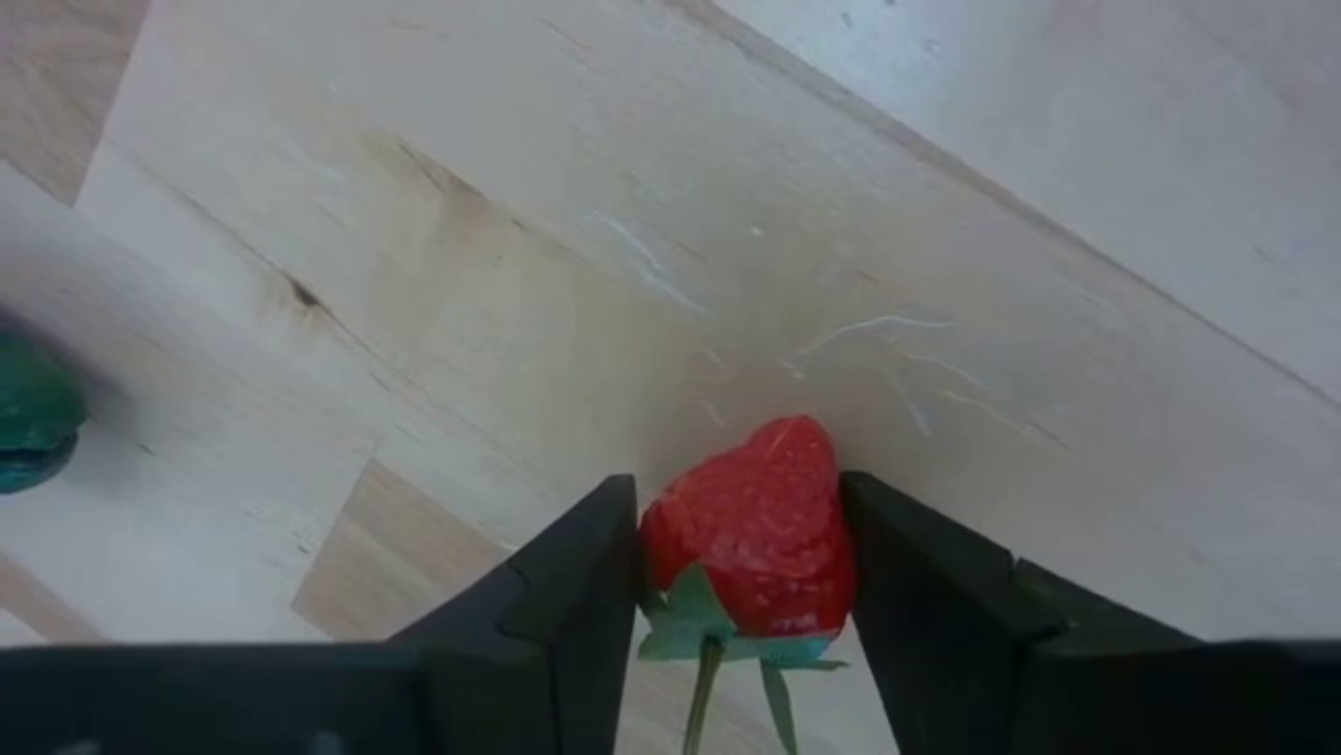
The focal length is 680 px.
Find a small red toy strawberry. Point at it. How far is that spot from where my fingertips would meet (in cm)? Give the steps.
Where the fingertips would meet: at (738, 497), depth ≈ 10.9 cm
Small red toy strawberry: at (746, 544), depth ≈ 8.9 cm
Forward = object depth - fingertip depth = 8.9 - 10.9 = -2.0 cm
Right of the fingertips ≈ -0.1 cm
Down from the fingertips ≈ 0.3 cm
Distance = √(forward² + right² + down²) = √((-2.0)² + (-0.1)² + 0.3²) = 2.0 cm
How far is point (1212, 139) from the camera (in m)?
0.09
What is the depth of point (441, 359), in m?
0.12
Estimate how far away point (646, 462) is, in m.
0.12
